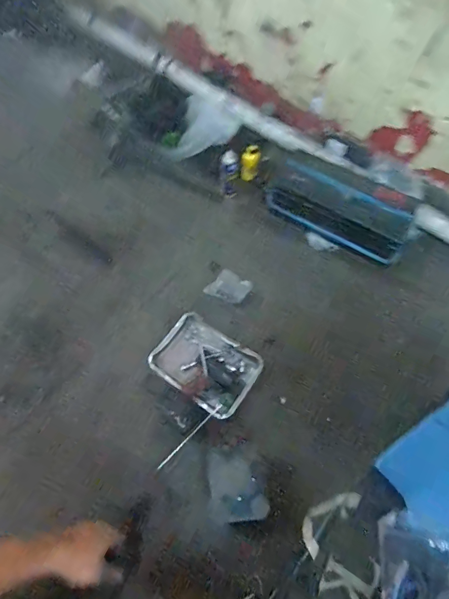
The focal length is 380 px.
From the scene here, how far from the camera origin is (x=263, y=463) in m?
1.059

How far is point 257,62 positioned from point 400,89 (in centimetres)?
59.0

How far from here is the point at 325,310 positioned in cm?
141.7

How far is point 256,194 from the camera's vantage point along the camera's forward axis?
1.537m

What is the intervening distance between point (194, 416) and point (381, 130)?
49.06 inches

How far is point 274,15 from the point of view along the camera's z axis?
1.428m

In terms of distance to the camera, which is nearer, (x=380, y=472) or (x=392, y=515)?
(x=392, y=515)

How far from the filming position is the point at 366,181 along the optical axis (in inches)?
56.70

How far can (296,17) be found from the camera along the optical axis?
4.593 ft

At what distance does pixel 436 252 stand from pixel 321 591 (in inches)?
49.68

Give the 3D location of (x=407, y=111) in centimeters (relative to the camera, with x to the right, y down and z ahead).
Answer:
(65.4, -67.2, 135.8)

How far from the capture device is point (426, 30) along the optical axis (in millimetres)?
1194

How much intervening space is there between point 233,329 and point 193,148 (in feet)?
2.675

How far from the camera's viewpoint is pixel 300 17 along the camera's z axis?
1.388m

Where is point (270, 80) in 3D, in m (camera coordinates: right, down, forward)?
(0.192, -0.914, 1.591)

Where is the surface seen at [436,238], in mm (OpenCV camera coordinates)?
(834, -239, 1501)

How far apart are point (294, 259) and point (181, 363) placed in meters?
0.598

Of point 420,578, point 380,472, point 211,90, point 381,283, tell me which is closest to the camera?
point 420,578

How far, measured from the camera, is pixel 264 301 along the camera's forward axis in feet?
4.717

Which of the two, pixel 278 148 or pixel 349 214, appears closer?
pixel 349 214

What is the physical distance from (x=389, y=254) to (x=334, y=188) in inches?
13.21

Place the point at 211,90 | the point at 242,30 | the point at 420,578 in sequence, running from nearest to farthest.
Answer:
1. the point at 420,578
2. the point at 242,30
3. the point at 211,90
